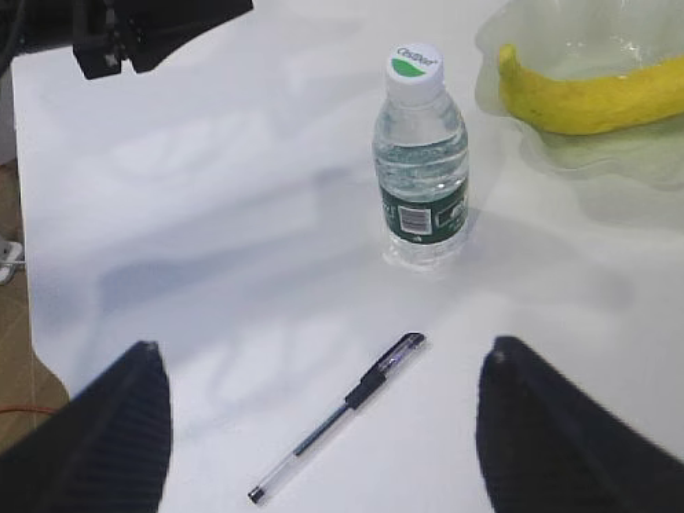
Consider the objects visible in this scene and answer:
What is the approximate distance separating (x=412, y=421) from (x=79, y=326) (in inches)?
10.46

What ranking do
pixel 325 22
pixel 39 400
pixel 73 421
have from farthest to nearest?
pixel 39 400 > pixel 325 22 > pixel 73 421

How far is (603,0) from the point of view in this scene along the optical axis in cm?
56.2

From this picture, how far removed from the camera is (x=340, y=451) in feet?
1.45

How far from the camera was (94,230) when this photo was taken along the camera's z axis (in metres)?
0.57

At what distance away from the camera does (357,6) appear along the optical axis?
26.38 inches

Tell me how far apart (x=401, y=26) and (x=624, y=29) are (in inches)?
7.77

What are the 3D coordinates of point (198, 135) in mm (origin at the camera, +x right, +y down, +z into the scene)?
(-131, -111, 612)

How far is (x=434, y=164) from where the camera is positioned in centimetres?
41.4

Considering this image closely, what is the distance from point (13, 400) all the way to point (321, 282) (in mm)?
1120

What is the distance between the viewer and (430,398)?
0.45 metres

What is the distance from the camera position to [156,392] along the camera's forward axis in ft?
0.36

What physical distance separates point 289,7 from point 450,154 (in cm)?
35.7

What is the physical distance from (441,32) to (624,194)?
9.29 inches

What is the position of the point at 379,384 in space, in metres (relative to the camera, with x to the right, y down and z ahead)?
(0.024, 0.084, 0.453)

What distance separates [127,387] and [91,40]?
0.27 m

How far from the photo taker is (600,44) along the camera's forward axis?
57.6cm

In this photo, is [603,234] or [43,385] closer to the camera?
[603,234]

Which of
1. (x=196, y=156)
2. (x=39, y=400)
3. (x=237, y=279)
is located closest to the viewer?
(x=237, y=279)

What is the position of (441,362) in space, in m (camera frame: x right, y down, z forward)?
(0.066, 0.071, 0.461)

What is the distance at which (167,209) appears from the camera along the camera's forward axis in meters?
0.57

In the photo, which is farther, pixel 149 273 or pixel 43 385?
pixel 43 385

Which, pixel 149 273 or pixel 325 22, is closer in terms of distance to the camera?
pixel 149 273
